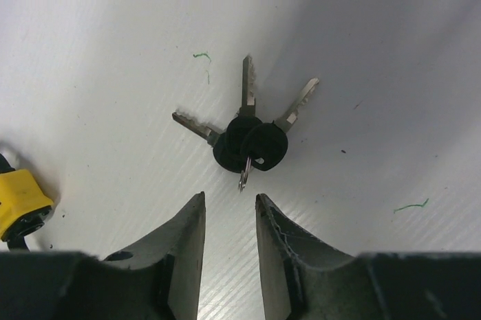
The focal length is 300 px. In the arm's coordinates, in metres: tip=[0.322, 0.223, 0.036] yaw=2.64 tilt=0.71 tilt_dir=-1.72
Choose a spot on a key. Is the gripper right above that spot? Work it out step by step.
Key: pixel (231, 161)
Where the gripper would land: (242, 186)
Gap right in the image ≈ -0.005 m
Gap up in the image ≈ 0.015 m
Image right, in the arm's axes = (cos(yaw), sin(yaw)) = (cos(2.64), sin(2.64)) = (-0.877, 0.481)
Image up, in the arm's axes = (-sin(yaw), cos(yaw)) = (-0.481, -0.877)
Move = gap right * image right + gap up * image up = -0.005 * (-0.877, 0.481) + 0.015 * (-0.481, -0.877) = (-0.003, -0.016) m
Goal = tip + move = (0.322, 0.223) + (-0.003, -0.016) = (0.319, 0.207) m
Length of the move = sqrt((-0.003)^2 + (-0.016)^2) = 0.016 m
Lined up (within 0.02 m)? 0.016 < 0.02, so yes
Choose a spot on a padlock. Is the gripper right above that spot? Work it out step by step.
Padlock: pixel (16, 206)
Where the gripper would land: (242, 186)
Gap right in the image ≈ -0.154 m
Gap up in the image ≈ -0.022 m
Image right, in the arm's axes = (cos(yaw), sin(yaw)) = (cos(2.64), sin(2.64)) = (-0.877, 0.481)
Image up, in the arm's axes = (-sin(yaw), cos(yaw)) = (-0.481, -0.877)
Move = gap right * image right + gap up * image up = -0.154 * (-0.877, 0.481) + (-0.022) * (-0.481, -0.877) = (0.146, -0.055) m
Goal = tip + move = (0.322, 0.223) + (0.146, -0.055) = (0.468, 0.168) m
Length of the move = sqrt(0.146^2 + (-0.055)^2) = 0.156 m
Lined up (within 0.02 m)? 0.156 >= 0.02, so no
